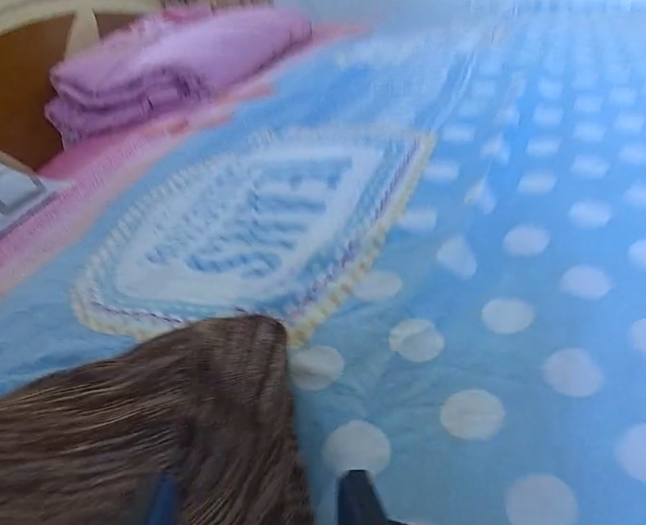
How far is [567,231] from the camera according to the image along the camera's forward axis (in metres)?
0.299

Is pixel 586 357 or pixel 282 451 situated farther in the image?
pixel 586 357

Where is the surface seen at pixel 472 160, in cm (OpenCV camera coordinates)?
(12.7, -8.9, 39.5)

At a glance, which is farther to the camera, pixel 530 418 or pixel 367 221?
pixel 367 221

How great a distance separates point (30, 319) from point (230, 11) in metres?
0.989

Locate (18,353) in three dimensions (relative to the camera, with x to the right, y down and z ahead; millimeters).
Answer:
(-258, 69, 352)

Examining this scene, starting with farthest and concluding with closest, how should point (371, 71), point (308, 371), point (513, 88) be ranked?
point (371, 71) → point (513, 88) → point (308, 371)

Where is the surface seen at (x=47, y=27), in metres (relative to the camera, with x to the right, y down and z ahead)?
(-0.650, -0.633, 0.986)

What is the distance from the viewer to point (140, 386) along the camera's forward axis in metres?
0.218

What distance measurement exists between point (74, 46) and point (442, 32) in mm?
884

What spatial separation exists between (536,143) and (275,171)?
0.253 meters

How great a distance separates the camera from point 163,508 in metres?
0.088

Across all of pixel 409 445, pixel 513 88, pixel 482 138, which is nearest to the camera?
pixel 409 445

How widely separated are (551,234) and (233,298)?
0.723 ft

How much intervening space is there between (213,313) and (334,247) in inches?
3.78

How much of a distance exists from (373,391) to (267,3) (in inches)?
71.10

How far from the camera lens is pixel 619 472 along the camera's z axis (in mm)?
164

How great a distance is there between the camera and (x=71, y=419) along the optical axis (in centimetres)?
21.1

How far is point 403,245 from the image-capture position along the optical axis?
32.7 cm

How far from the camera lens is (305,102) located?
655 millimetres

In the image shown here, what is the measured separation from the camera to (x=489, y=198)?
34.8 centimetres

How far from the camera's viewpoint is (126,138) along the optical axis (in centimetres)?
82.6

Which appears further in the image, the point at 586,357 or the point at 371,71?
the point at 371,71
